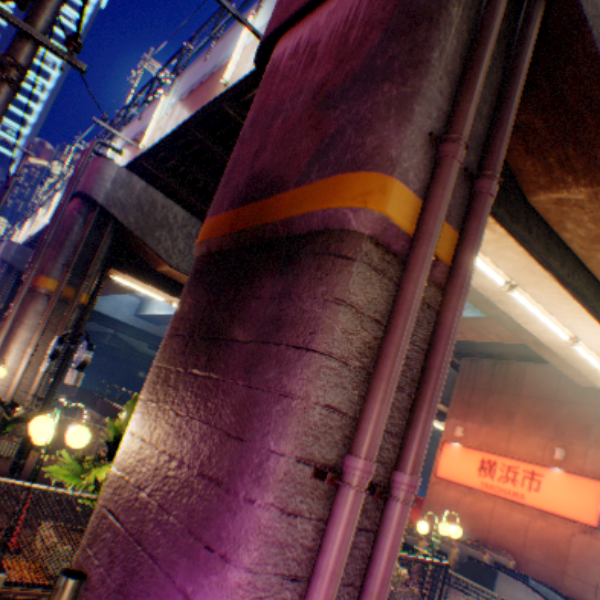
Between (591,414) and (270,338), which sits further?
(591,414)

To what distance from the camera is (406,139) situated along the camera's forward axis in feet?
13.3

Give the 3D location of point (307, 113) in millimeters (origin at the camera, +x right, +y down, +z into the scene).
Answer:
(81, -1911, 5174)

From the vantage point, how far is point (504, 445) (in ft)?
64.9

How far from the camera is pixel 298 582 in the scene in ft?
11.3

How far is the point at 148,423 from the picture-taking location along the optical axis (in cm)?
512

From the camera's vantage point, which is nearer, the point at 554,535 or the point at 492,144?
the point at 492,144

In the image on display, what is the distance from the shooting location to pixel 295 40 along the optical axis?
21.0 ft

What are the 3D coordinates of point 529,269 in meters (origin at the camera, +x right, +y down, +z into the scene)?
(3.45, -0.44, 7.36)

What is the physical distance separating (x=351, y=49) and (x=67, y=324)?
1315 cm

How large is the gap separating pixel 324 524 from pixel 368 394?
3.46ft

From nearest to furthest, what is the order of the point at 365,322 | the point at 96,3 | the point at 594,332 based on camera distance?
the point at 365,322 < the point at 594,332 < the point at 96,3

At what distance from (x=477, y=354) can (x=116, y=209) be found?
56.0 ft

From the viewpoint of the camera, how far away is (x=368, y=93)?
4.40 m

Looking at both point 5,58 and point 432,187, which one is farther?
point 5,58

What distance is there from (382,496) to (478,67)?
3.65 m

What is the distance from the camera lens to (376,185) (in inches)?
155

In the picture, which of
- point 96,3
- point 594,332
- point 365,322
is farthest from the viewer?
point 96,3

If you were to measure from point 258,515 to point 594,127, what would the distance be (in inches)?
215

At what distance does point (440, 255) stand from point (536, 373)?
1834cm

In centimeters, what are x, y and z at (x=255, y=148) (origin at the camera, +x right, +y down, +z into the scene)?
(-52, -177, 588)

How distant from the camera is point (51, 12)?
4.52m

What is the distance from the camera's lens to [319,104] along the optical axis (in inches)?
199
